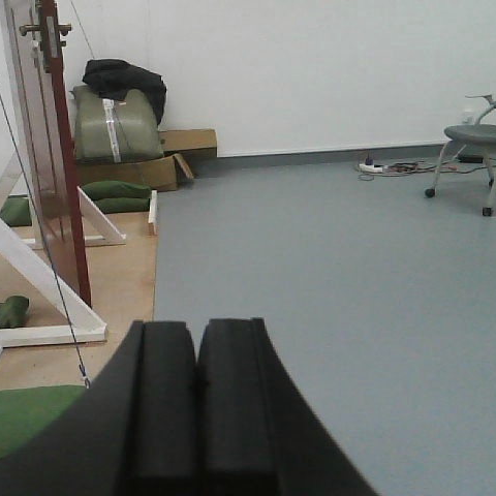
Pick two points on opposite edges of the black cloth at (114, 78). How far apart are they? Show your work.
Actual span ≈ 61.6 cm
Edge pixels: (86, 65), (164, 102)
Span in the image = √((164 - 86)² + (102 - 65)²) = 86 px
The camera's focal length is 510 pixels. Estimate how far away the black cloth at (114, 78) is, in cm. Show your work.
Depth = focal length · actual span / span in the image = 510 · 61.6 / 86 = 365.3 cm
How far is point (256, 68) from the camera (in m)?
3.959
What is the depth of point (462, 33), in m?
3.936
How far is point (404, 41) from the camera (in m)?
3.940
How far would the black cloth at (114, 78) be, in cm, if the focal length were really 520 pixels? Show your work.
Depth = focal length · actual span / span in the image = 520 · 61.6 / 86 = 372.5 cm
